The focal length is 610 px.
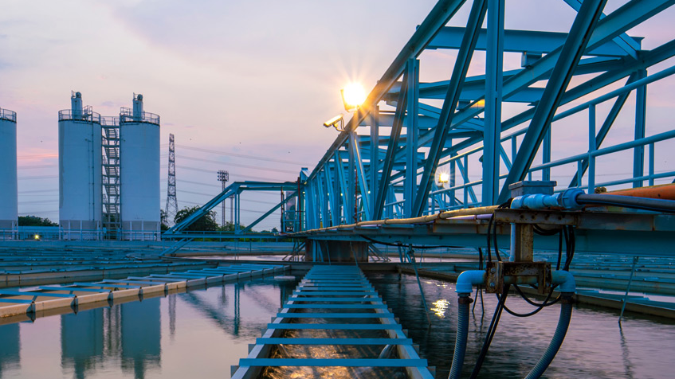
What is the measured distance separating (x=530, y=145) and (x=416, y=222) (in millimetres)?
1740

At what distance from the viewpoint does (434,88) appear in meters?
12.4

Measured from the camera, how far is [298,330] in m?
7.96

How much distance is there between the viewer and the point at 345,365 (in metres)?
5.57

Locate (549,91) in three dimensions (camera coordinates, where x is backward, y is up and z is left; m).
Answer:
(-3.96, 0.60, -1.35)

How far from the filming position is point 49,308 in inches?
495

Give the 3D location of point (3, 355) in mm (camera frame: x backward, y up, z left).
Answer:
(-8325, -2340, 4632)

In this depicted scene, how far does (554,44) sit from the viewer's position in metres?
9.97

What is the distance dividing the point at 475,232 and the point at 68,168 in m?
44.2

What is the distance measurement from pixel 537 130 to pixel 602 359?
538cm

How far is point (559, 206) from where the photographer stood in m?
2.21

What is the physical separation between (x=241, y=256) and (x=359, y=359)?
29958mm

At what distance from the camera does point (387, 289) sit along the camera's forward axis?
66.7 feet

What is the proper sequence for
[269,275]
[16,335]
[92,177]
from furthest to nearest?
1. [92,177]
2. [269,275]
3. [16,335]

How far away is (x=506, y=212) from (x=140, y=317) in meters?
12.2

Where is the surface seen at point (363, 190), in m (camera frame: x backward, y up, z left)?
(-10.54, -0.08, -0.46)

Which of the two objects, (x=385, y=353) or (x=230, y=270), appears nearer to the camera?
(x=385, y=353)

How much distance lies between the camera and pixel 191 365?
8449mm

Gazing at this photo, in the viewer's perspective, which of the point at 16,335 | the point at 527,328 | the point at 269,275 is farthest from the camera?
the point at 269,275

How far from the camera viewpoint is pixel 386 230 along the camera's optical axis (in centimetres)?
831

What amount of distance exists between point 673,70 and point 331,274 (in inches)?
515

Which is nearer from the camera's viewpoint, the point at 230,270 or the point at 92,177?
the point at 230,270

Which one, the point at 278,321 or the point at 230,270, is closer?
the point at 278,321
